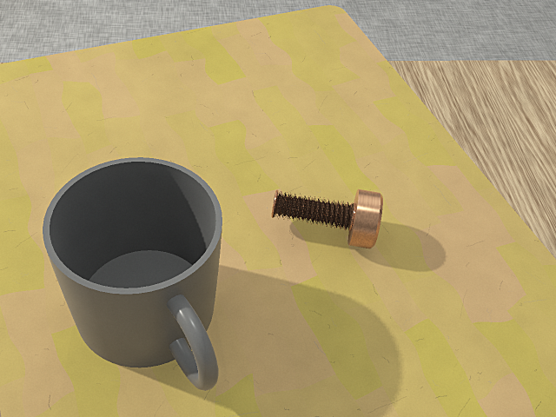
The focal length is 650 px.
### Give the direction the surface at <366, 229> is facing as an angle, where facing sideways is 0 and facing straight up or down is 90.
28 deg.

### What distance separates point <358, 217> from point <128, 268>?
0.15 metres.

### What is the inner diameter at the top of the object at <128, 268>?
0.08 metres.

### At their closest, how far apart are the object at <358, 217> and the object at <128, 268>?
0.06 metres.

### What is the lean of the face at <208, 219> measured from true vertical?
2 deg.

